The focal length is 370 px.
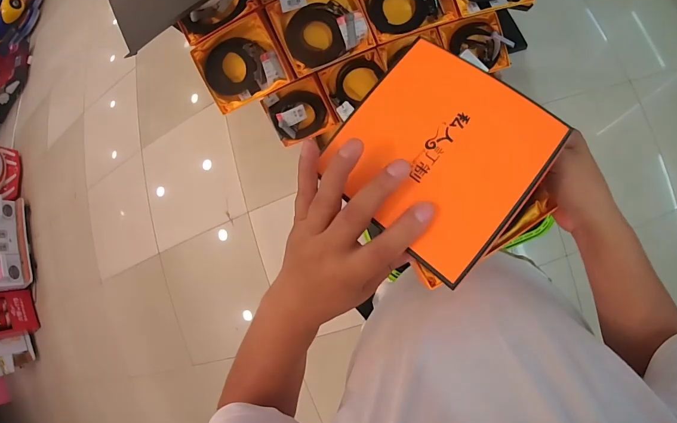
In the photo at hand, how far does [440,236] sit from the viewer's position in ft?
0.816

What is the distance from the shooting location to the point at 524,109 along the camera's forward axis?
236 millimetres

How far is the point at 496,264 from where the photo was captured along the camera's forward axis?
1.226 feet

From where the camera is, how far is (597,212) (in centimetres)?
25.7

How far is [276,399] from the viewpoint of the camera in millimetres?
364

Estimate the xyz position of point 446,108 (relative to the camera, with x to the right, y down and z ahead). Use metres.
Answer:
(0.079, -0.079, 0.259)

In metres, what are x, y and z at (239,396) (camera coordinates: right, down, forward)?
(-0.115, 0.200, 0.357)

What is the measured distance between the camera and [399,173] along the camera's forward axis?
0.822ft

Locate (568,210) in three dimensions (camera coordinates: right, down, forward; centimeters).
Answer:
(20.0, -0.4, 27.5)

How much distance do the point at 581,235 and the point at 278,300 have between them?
0.284 meters

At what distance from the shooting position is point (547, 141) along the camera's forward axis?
0.228 m

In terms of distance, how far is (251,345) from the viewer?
0.336 m

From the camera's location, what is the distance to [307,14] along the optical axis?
0.576 m
